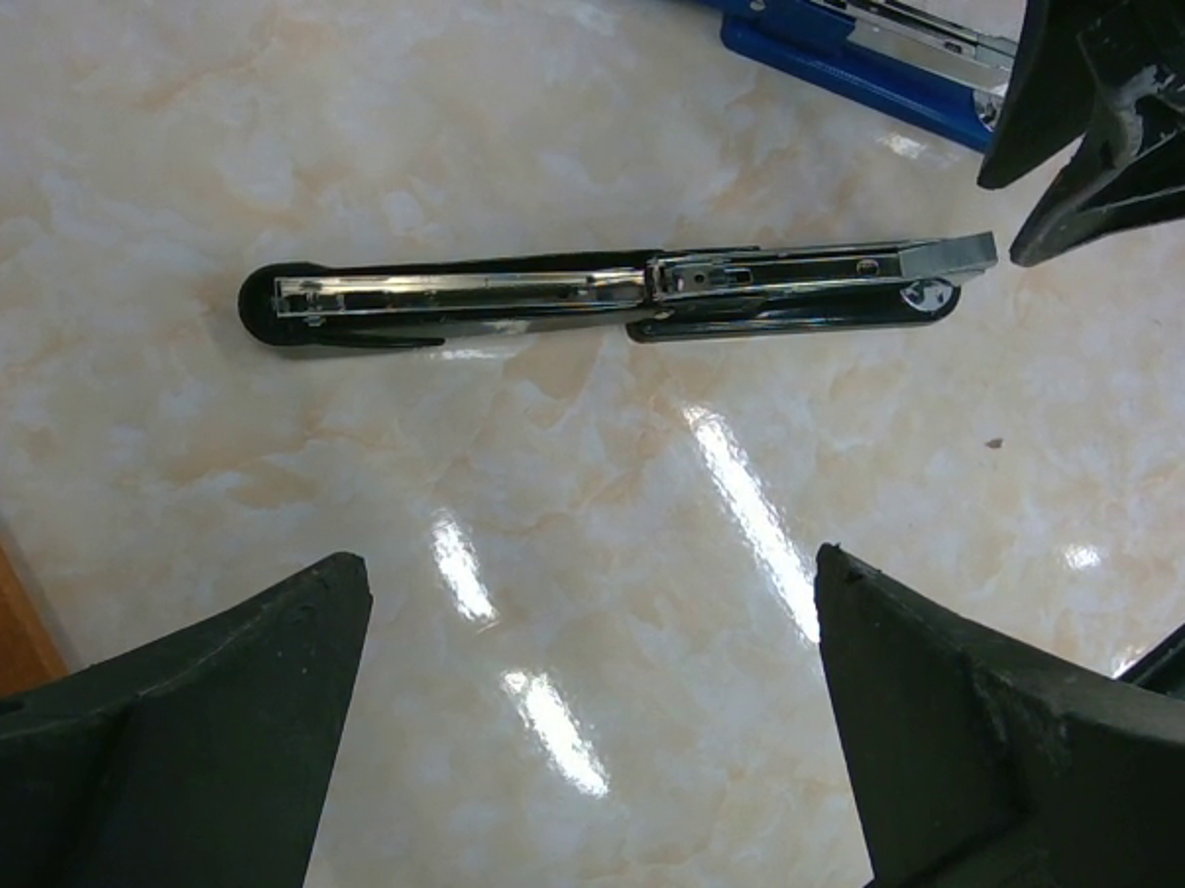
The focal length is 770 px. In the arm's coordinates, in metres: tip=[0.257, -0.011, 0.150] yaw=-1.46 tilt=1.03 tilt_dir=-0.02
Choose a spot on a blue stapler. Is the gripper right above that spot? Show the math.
Blue stapler: at (936, 73)
Spot straight below the gripper: (512, 576)
Gap right in the image ≈ 0.181 m
Gap up in the image ≈ 0.217 m
Image right, in the arm's axes = (cos(yaw), sin(yaw)) = (cos(-1.46), sin(-1.46)) = (0.111, -0.994)
Image up, in the arm's axes = (-sin(yaw), cos(yaw)) = (0.994, 0.111)
Move = gap right × image right + gap up × image up = 0.181 × (0.111, -0.994) + 0.217 × (0.994, 0.111) = (0.236, -0.156) m
New position = tip + move = (0.257, -0.011) + (0.236, -0.156) = (0.493, -0.167) m
Length of the move = √(0.236² + (-0.156)²) = 0.283 m
Lined up (within 0.02 m)? 0.283 ≥ 0.02, so no
